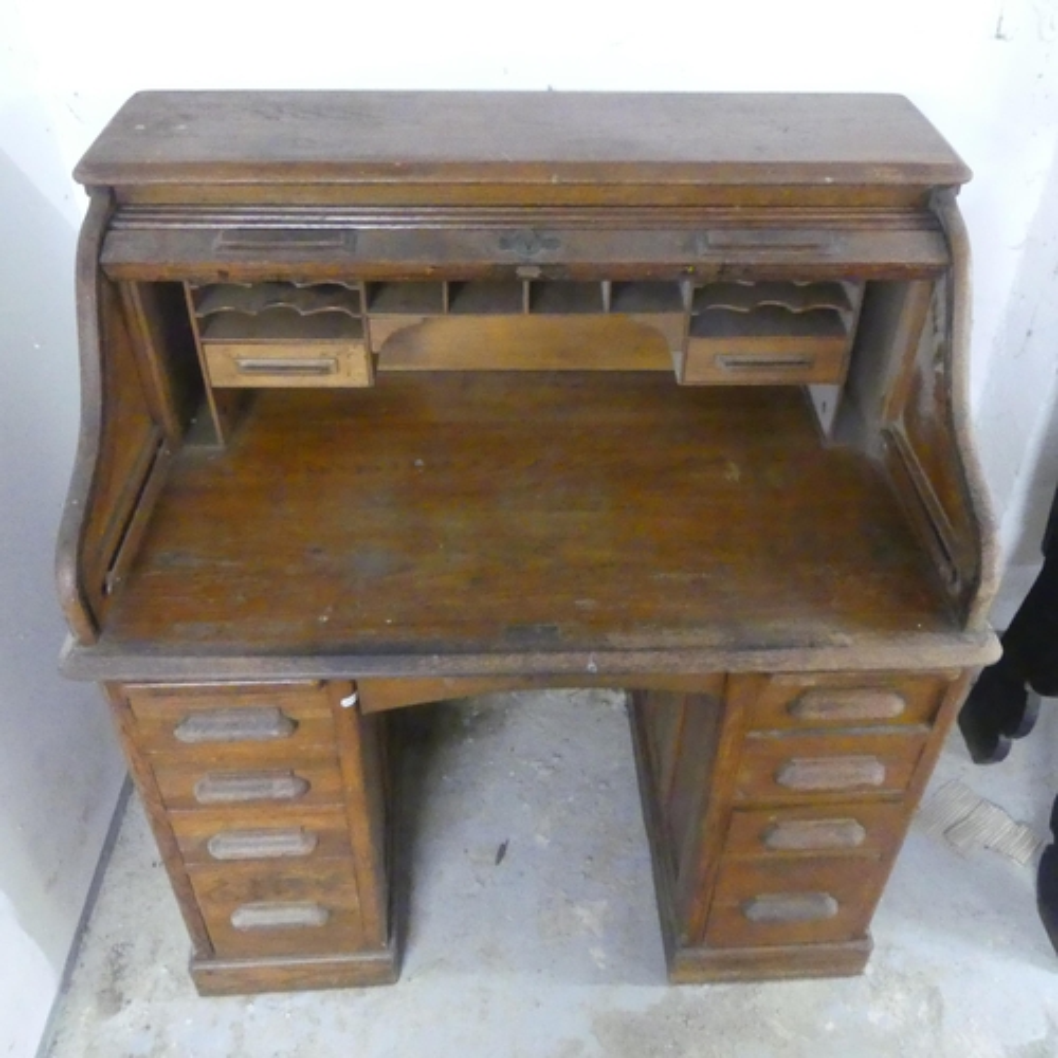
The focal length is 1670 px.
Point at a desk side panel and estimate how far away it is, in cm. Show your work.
Location: (104, 443)
Endpoints: (87, 642), (108, 197)
Size in the image = sqrt((108 - 87)^2 + (642 - 197)^2) = 445 px
Physical size ≈ 64.7 cm
Distance = focal length * physical size / size in the image = 1670 * 64.7 / 445 = 242.8 cm
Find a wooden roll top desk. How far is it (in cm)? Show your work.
Location: (523, 487)
Endpoints: (79, 455), (987, 519)
Size in the image = sqrt((987 - 79)^2 + (519 - 455)^2) = 910 px
Physical size ≈ 138.4 cm
Distance = focal length * physical size / size in the image = 1670 * 138.4 / 910 = 254.0 cm
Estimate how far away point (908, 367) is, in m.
2.587
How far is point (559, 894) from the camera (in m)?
3.167
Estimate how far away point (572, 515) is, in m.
2.594
